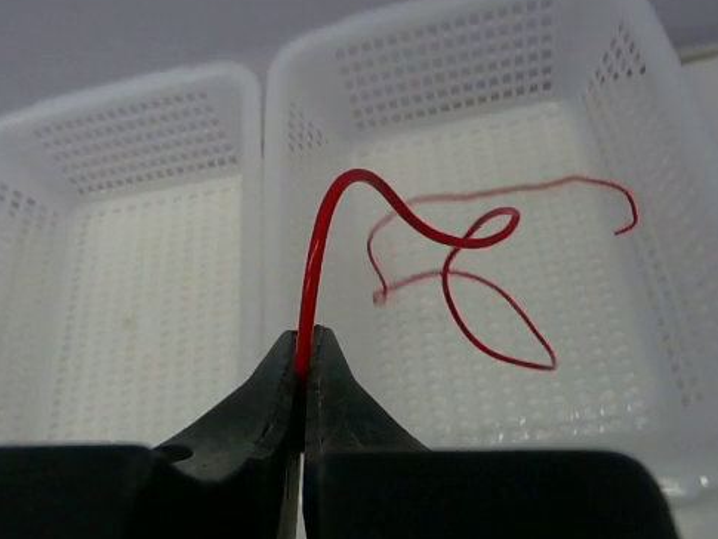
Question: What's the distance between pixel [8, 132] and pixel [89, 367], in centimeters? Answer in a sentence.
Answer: Measured in 3D, the distance from pixel [8, 132] to pixel [89, 367] is 21.3 centimeters.

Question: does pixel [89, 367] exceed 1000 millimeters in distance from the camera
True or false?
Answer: False

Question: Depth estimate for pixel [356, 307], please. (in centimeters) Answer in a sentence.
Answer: Measured from the camera, pixel [356, 307] is 43.9 centimeters away.

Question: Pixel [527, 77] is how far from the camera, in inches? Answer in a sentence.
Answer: Looking through the camera, pixel [527, 77] is about 18.8 inches away.

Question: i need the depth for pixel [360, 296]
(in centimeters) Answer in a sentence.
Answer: Measured from the camera, pixel [360, 296] is 44.5 centimeters away.

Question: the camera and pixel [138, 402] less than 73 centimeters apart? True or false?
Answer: True

